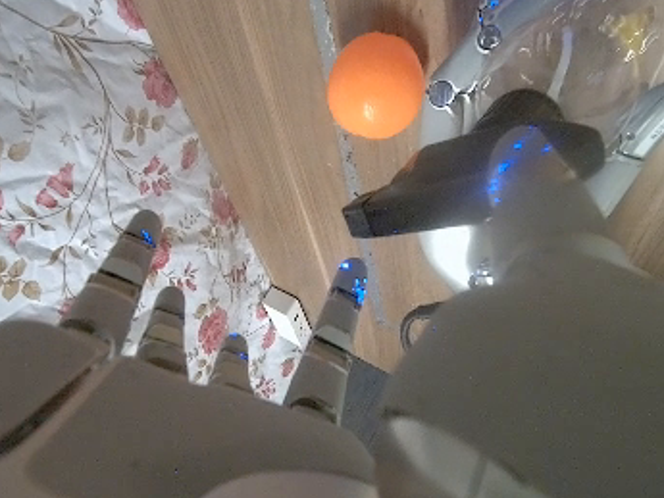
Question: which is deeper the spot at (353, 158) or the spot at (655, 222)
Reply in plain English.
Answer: The more distant is the spot at (353, 158).

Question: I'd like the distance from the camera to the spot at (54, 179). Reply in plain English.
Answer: Depth: 17.7 inches.

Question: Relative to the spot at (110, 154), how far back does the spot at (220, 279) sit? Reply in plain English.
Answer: It's 8.1 inches deeper.

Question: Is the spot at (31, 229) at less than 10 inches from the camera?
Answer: No

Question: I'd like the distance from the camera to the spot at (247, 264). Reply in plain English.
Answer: It's roughly 31.4 inches from the lens.

